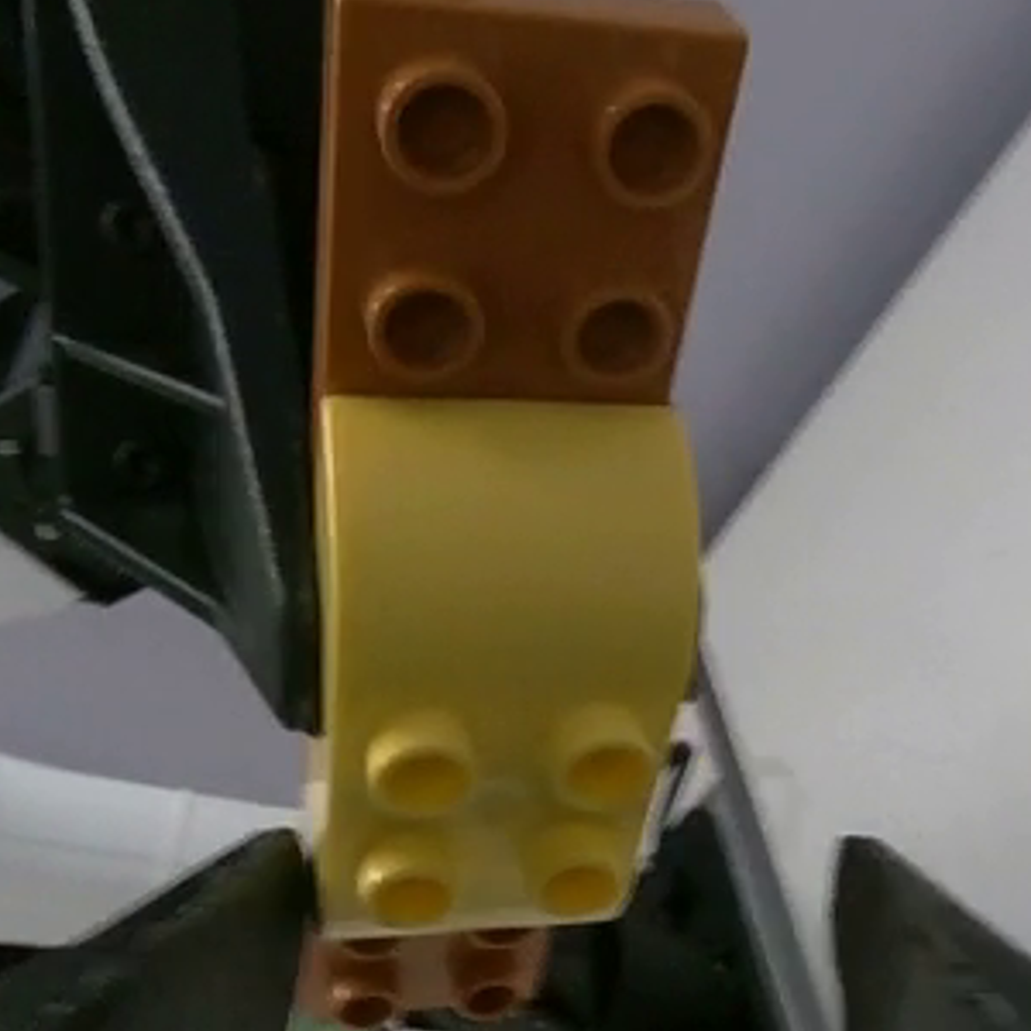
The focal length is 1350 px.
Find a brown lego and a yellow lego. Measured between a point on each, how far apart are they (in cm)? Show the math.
Brown lego: pixel (524, 152), depth ≈ 10.6 cm
Yellow lego: pixel (506, 544), depth ≈ 11.4 cm
Gap in the image plane ≈ 3.0 cm
Depth gap = 11.4 - 10.6 = 0.8 cm
Distance = √(gap in the image plane² + depth gap²) = √(3.0² + 0.8²) = 3.1 cm
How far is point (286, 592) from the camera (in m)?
0.125
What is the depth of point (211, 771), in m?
0.822
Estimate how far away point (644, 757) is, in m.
0.125
